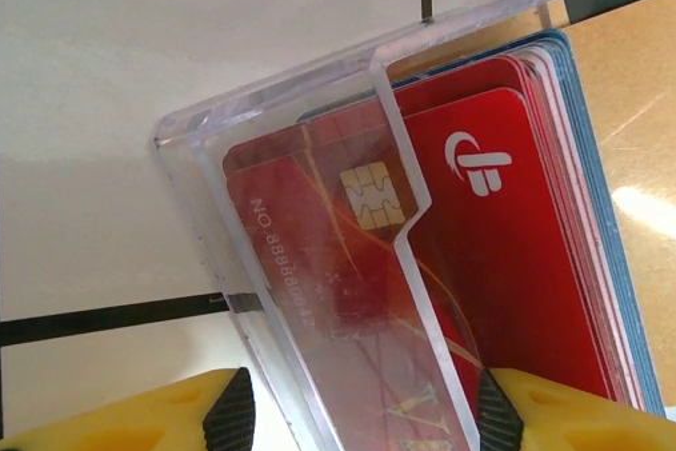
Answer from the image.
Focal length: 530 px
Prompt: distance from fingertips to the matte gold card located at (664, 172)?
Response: approx. 6.7 centimeters

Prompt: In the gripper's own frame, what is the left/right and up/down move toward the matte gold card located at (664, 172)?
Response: 5.4 centimeters to the right / 3.5 centimeters up

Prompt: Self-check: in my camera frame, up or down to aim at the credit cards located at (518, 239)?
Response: up

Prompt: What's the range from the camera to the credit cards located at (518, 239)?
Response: approx. 7.7 centimeters

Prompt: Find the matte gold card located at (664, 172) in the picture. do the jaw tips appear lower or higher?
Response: lower

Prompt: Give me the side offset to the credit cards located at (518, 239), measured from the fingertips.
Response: 2.2 centimeters to the right

